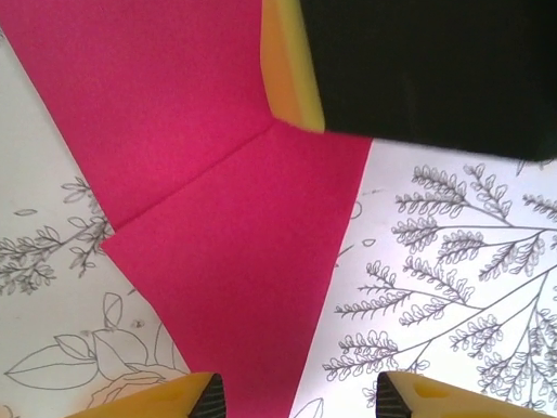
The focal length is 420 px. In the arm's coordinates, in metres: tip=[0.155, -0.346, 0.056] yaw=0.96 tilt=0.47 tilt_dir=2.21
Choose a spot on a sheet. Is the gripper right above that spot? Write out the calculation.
Sheet: at (224, 246)
Spot straight below the gripper: (280, 342)
Gap right in the picture ≈ -0.016 m
Gap up in the picture ≈ 0.032 m
Picture right, in the arm's axes = (cos(yaw), sin(yaw)) = (cos(0.96), sin(0.96)) = (0.574, 0.819)
Picture up, in the arm's axes = (-sin(yaw), cos(yaw)) = (-0.819, 0.574)
Move = gap right × picture right + gap up × picture up = -0.016 × (0.574, 0.819) + 0.032 × (-0.819, 0.574) = (-0.035, 0.005) m
Target = tip + move = (0.155, -0.346) + (-0.035, 0.005) = (0.120, -0.341) m
Length of the move = √((-0.035)² + 0.005²) = 0.035 m
Lined up (within 0.02 m)? 0.035 ≥ 0.02, so no
